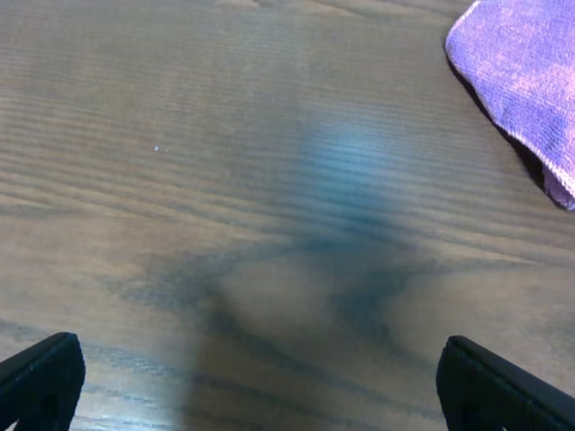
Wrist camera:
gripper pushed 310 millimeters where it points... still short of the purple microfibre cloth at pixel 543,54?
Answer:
No.
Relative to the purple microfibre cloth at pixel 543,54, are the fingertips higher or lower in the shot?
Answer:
Lower.
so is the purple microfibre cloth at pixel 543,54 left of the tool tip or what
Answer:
No.
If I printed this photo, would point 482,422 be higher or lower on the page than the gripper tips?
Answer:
Lower.
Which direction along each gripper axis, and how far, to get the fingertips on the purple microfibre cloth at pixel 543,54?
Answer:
Right: 179 millimeters, up: 57 millimeters, forward: 191 millimeters.
